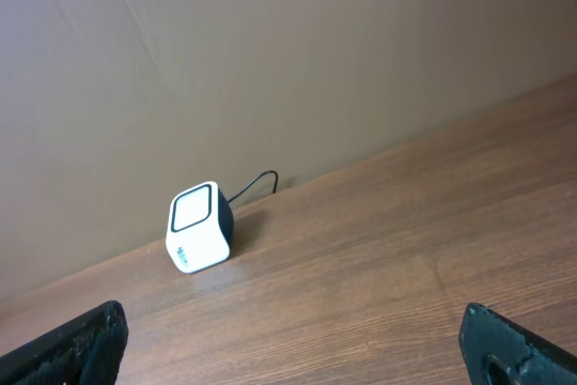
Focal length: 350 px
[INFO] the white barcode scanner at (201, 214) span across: 10.8 cm.
